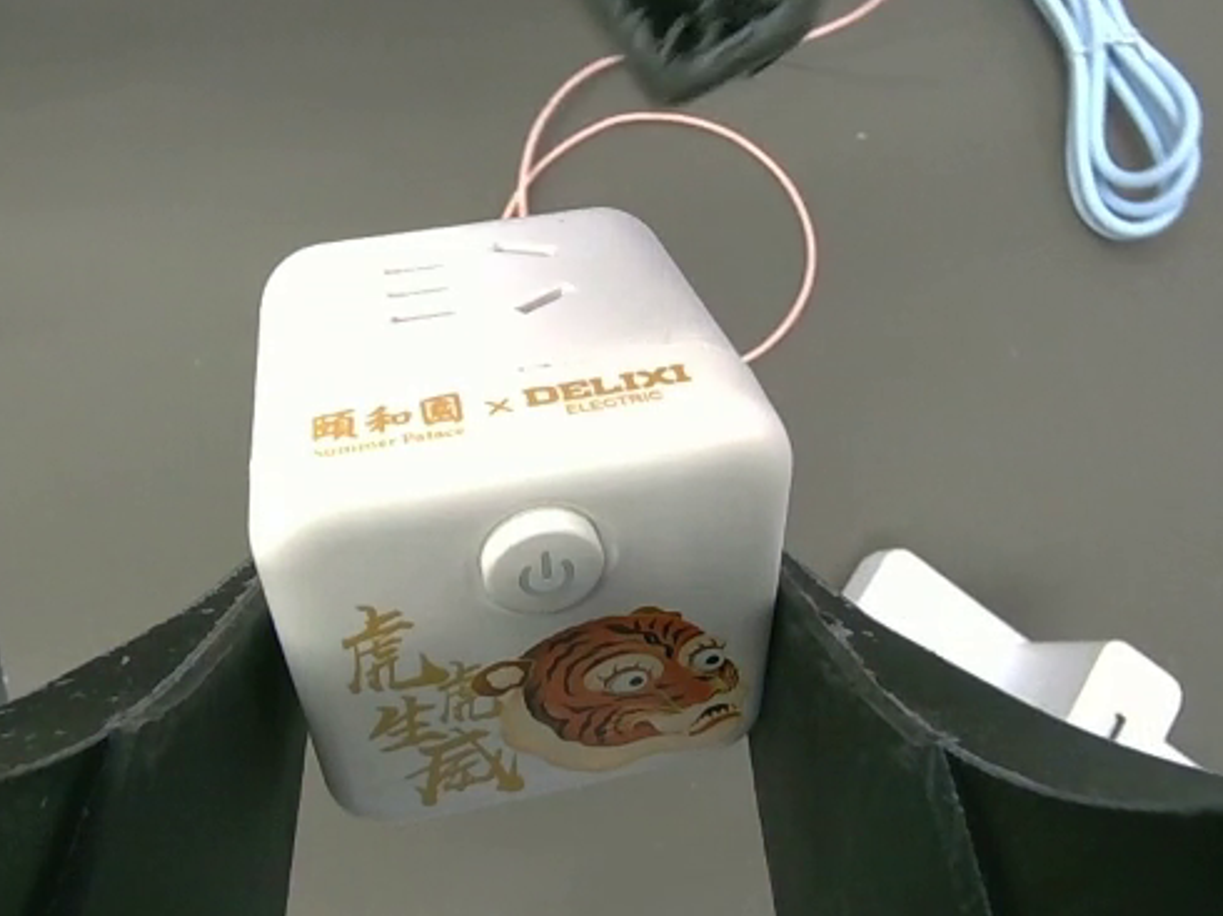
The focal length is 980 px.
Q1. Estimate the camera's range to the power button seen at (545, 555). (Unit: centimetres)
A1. 9.7 cm.

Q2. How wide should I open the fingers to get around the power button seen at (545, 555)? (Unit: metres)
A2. Maybe 0.012 m.

